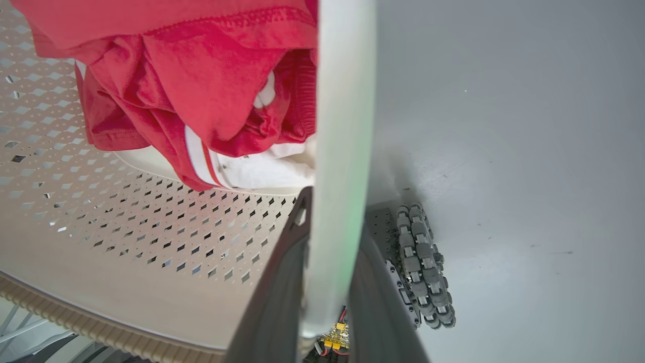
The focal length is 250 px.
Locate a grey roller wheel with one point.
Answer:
[423, 267]

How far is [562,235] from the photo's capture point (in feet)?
1.445

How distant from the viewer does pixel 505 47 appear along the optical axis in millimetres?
351

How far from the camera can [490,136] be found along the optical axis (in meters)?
0.406

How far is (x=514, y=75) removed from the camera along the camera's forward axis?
0.363 m

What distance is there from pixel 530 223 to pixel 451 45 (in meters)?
0.351

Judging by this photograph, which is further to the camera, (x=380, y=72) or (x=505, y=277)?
(x=505, y=277)

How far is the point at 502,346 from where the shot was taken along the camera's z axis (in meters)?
0.608

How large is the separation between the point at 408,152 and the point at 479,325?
19.21 inches

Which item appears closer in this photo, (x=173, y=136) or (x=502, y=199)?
(x=173, y=136)

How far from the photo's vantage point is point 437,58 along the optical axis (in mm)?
379

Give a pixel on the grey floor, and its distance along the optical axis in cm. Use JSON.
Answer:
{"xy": [503, 126], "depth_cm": 39.6}

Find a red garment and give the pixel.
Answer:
[201, 75]

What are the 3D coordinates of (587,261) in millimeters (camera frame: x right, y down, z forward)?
(510, 159, 448)

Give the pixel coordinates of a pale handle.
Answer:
[343,100]

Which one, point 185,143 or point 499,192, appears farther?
point 499,192

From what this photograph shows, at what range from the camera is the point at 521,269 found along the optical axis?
493mm

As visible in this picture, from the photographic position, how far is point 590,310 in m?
0.494

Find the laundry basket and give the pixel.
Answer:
[126, 242]

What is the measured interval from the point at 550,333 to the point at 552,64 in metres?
0.599

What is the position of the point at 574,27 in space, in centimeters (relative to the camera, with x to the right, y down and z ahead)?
(35.3, -20.8, 32.3)

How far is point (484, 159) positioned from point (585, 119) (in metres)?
0.149
